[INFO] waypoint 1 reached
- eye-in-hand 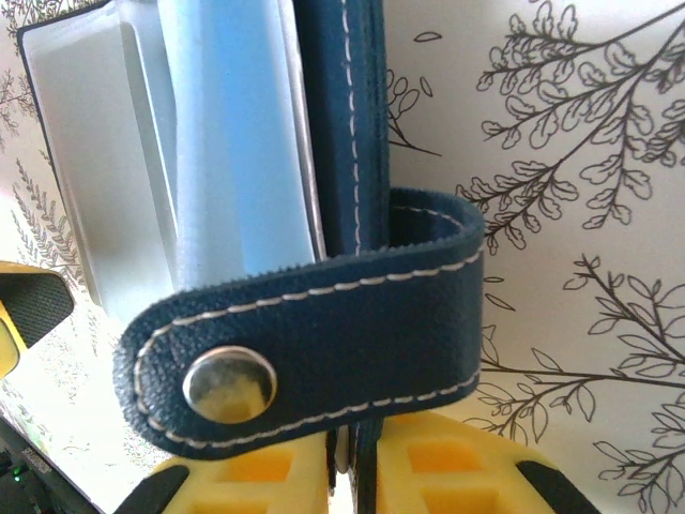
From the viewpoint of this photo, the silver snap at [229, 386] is 4.3 cm away.
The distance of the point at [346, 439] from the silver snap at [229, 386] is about 3.7 cm.
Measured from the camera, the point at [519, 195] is 7.1 cm away.
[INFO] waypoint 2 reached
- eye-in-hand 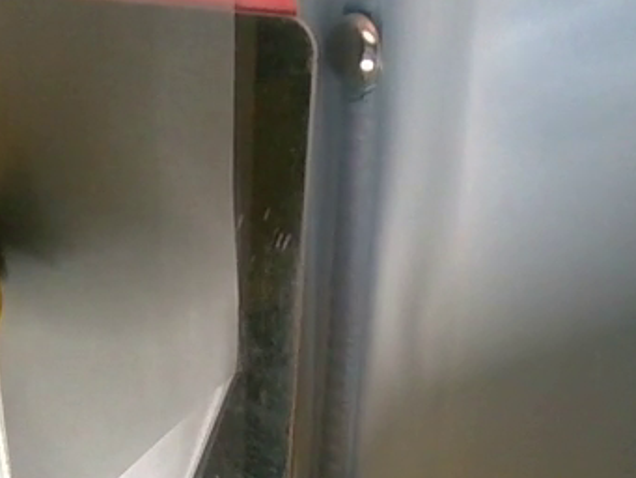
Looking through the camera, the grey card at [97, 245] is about 10.0 cm away.
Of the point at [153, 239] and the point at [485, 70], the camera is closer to the point at [485, 70].
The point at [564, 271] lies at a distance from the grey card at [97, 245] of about 6.1 cm.
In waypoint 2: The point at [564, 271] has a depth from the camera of 7.1 cm.
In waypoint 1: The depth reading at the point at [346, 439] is 7.3 cm.
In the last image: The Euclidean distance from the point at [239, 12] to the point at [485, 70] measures 2.6 cm.
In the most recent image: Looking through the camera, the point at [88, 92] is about 9.2 cm away.
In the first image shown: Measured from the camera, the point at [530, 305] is 7.5 cm away.
